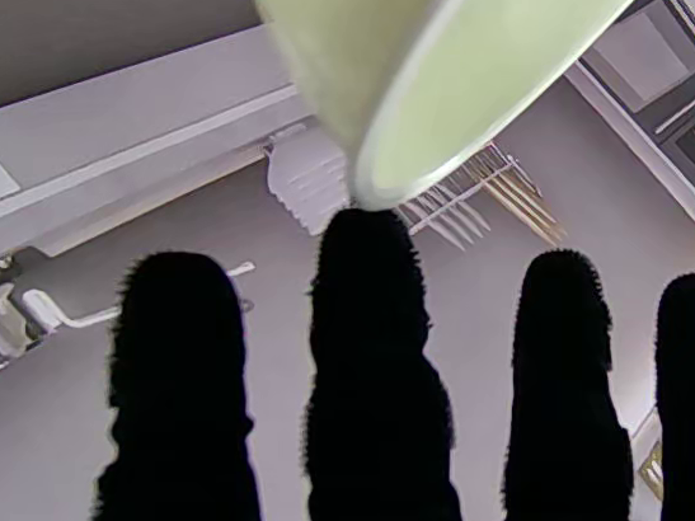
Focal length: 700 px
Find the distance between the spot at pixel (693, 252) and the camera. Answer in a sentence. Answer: It's about 74.7 centimetres away.
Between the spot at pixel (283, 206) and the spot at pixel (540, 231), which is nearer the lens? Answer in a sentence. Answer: That's the spot at pixel (283, 206).
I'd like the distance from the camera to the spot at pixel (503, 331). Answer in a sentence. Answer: It's roughly 57.1 centimetres from the lens.
